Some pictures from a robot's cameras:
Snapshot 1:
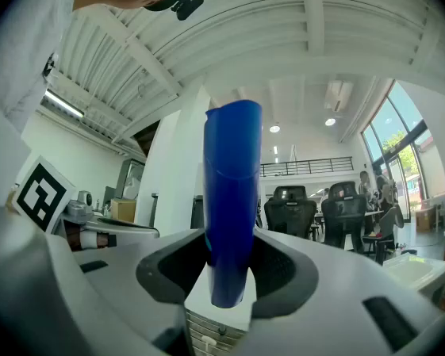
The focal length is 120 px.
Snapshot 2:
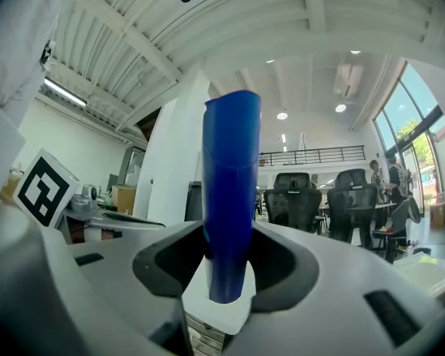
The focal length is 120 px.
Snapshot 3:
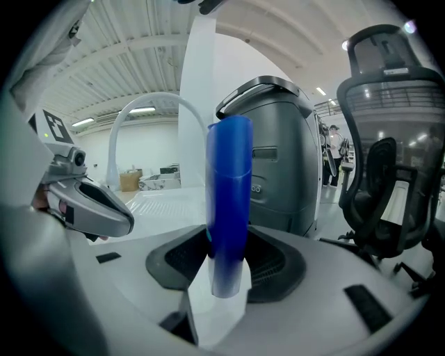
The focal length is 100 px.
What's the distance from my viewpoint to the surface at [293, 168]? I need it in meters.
0.36 m

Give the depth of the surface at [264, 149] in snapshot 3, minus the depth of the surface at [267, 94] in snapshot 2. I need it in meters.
-3.92 m

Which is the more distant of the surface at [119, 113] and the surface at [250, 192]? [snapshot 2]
The surface at [119, 113]

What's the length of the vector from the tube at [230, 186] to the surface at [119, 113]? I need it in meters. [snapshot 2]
3.84 m

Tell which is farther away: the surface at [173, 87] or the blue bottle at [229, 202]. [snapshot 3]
The surface at [173, 87]

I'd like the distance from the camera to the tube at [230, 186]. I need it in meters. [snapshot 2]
0.06 m

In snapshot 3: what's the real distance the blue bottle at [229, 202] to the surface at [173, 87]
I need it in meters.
3.37 m

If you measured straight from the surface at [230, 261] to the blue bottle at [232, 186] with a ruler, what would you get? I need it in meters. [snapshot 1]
0.05 m

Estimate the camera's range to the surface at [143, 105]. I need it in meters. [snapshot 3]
2.30 m

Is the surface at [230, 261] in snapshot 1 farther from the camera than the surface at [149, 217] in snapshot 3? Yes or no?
No

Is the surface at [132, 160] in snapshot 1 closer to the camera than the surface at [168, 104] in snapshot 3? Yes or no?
Yes

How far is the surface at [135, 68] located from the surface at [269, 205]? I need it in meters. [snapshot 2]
2.70 m

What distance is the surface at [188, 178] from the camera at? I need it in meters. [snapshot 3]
0.69 m

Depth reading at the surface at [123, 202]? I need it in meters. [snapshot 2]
1.48 m

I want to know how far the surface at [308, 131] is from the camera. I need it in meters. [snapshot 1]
5.01 m

